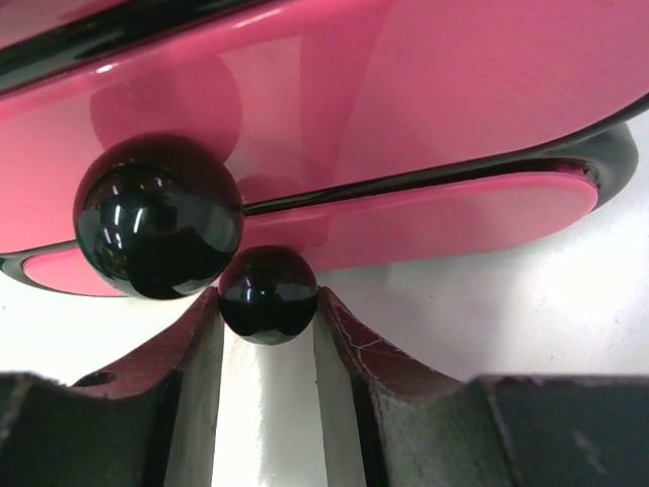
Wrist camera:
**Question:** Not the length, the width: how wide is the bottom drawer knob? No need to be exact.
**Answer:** Roughly 0.03 metres.

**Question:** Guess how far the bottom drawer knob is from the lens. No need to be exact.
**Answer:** Roughly 0.12 metres.

